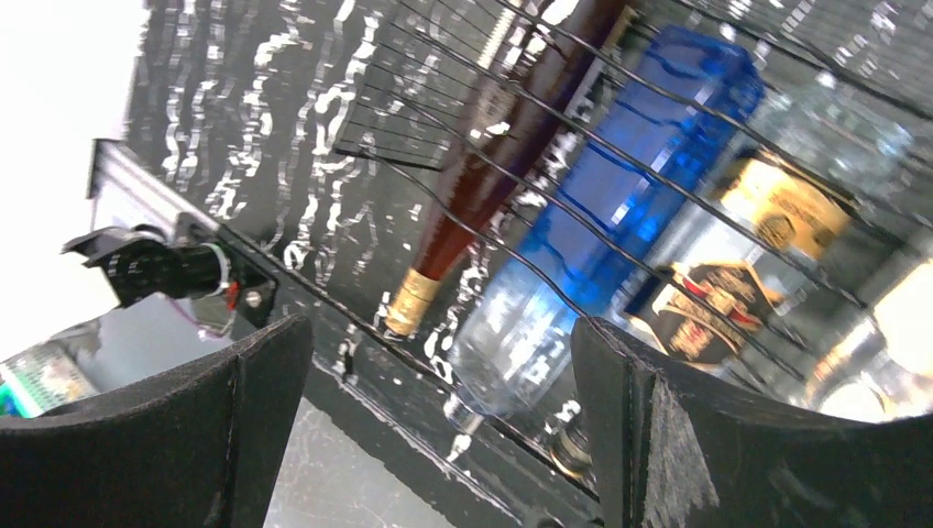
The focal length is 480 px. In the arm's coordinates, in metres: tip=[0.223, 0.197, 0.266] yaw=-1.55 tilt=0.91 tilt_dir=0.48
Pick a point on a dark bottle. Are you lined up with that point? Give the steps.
Dark bottle: at (542, 61)
Where the gripper would land if lowered straight down: (589, 275)
Error right in the picture ≈ -0.033 m
Error up in the picture ≈ 0.139 m
Picture right, in the arm's axes = (cos(yaw), sin(yaw)) = (cos(-1.55), sin(-1.55)) = (0.021, -1.000)
Picture up, in the arm's axes = (-sin(yaw), cos(yaw)) = (1.000, 0.021)
Move = error right · picture right + error up · picture up = -0.033 · (0.021, -1.000) + 0.139 · (1.000, 0.021) = (0.138, 0.036) m
New position = tip + move = (0.223, 0.197) + (0.138, 0.036) = (0.361, 0.233) m
Length of the move = √(0.138² + 0.036²) = 0.143 m
Lined up (within 0.02 m)? 0.143 ≥ 0.02, so no
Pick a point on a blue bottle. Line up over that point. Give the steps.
Blue bottle: at (509, 354)
Where the gripper would land if lowered straight down: (589, 275)
Error right in the picture ≈ -0.053 m
Error up in the picture ≈ -0.057 m
Picture right, in the arm's axes = (cos(yaw), sin(yaw)) = (cos(-1.55), sin(-1.55)) = (0.021, -1.000)
Picture up, in the arm's axes = (-sin(yaw), cos(yaw)) = (1.000, 0.021)
Move = error right · picture right + error up · picture up = -0.053 · (0.021, -1.000) + (-0.057) · (1.000, 0.021) = (-0.058, 0.052) m
New position = tip + move = (0.223, 0.197) + (-0.058, 0.052) = (0.165, 0.249) m
Length of the move = √((-0.058)² + 0.052²) = 0.078 m
Lined up to begin with (within 0.02 m)? 0.078 ≥ 0.02, so no
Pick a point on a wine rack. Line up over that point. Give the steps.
Wine rack: at (863, 41)
Where the gripper would land if lowered straight down: (589, 275)
Error right in the picture ≈ 0.146 m
Error up in the picture ≈ 0.143 m
Picture right, in the arm's axes = (cos(yaw), sin(yaw)) = (cos(-1.55), sin(-1.55)) = (0.021, -1.000)
Picture up, in the arm's axes = (-sin(yaw), cos(yaw)) = (1.000, 0.021)
Move = error right · picture right + error up · picture up = 0.146 · (0.021, -1.000) + 0.143 · (1.000, 0.021) = (0.146, -0.143) m
New position = tip + move = (0.223, 0.197) + (0.146, -0.143) = (0.369, 0.054) m
Length of the move = √(0.146² + (-0.143)²) = 0.204 m
Lined up to begin with (within 0.02 m)? 0.204 ≥ 0.02, so no
